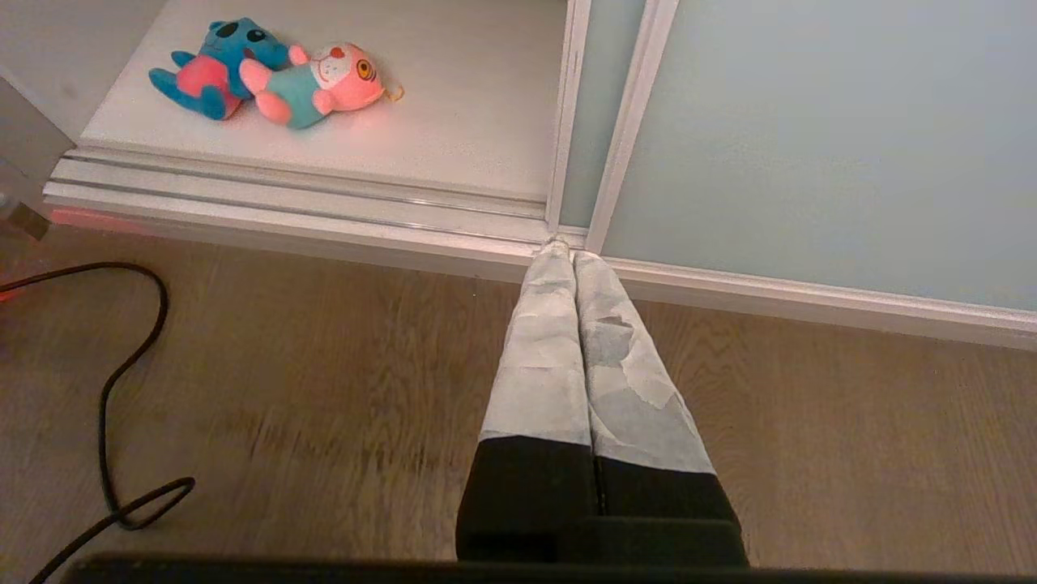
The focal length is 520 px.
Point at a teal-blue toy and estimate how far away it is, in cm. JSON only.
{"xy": [206, 88], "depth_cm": 75.0}
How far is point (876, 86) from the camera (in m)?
0.43
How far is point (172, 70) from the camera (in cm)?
84.4
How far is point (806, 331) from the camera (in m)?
0.80
